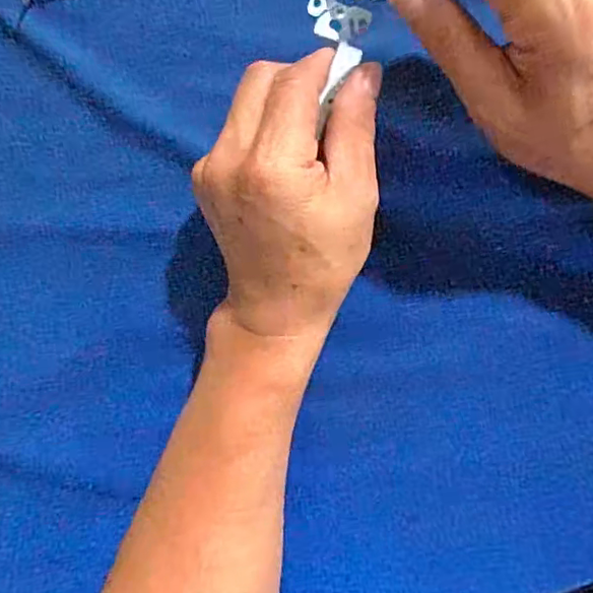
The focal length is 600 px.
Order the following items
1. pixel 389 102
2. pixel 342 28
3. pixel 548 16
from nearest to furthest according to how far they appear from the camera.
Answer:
pixel 548 16
pixel 342 28
pixel 389 102

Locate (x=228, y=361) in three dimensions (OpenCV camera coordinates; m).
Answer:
(-0.032, 0.030, 0.284)

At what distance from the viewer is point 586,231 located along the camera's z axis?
31.9 centimetres

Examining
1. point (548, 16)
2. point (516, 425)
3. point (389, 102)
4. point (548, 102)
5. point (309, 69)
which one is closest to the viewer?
point (548, 16)

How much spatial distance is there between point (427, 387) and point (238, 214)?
17.2 cm

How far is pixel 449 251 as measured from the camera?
1.128 ft

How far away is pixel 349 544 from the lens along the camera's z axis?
357 millimetres

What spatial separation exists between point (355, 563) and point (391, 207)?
0.203m

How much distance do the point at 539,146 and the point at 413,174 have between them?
91 mm

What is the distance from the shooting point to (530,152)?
255 millimetres

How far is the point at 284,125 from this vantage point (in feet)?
0.779

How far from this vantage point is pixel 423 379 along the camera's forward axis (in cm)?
36.0

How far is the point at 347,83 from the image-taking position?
0.857ft

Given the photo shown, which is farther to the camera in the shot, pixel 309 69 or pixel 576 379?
pixel 576 379

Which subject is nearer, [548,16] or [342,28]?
[548,16]

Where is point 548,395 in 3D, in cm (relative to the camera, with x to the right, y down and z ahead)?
(14.2, 5.4, 34.7)

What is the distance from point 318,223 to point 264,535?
15.5 cm

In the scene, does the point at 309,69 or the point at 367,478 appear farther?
the point at 367,478

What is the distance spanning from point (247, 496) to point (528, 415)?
16.9cm

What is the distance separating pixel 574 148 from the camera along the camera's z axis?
9.60 inches

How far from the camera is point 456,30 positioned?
0.232 m

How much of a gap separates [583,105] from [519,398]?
0.182m

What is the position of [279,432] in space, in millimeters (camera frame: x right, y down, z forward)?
(-8, 64, 292)
